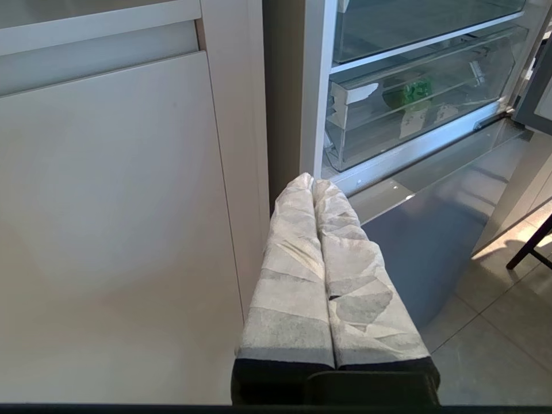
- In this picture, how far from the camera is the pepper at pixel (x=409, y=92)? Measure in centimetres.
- The pepper at pixel (x=409, y=92) sits about 60.8 centimetres away.
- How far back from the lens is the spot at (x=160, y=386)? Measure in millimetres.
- The spot at (x=160, y=386) sits about 700 millimetres away.
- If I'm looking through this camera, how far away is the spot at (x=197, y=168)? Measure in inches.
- It's about 18.3 inches away.
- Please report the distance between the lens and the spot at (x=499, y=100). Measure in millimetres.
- 789 millimetres or so.
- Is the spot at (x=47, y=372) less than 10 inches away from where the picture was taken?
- no
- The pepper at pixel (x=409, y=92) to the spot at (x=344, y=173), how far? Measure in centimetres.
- It's about 16.7 centimetres.
